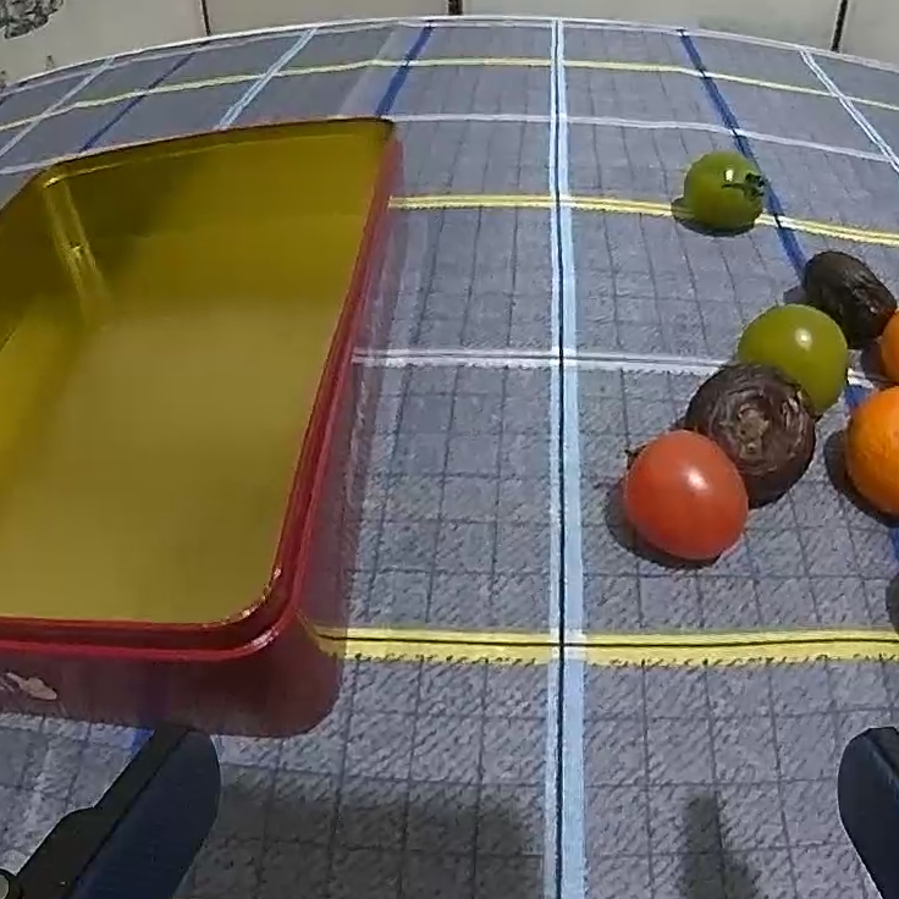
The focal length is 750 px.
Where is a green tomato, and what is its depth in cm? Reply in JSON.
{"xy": [790, 337], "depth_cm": 21.7}
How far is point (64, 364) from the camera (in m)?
0.254
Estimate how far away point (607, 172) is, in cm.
34.4
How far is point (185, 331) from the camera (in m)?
0.265
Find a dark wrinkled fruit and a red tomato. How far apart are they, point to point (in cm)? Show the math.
Dark wrinkled fruit: at (750, 409), depth ≈ 20.7 cm
Red tomato: at (682, 486), depth ≈ 18.6 cm
Gap in the image plane ≈ 3.4 cm
Depth gap = 20.7 - 18.6 = 2.1 cm
Distance = √(gap in the image plane² + depth gap²) = √(3.4² + 2.1²) = 4.0 cm
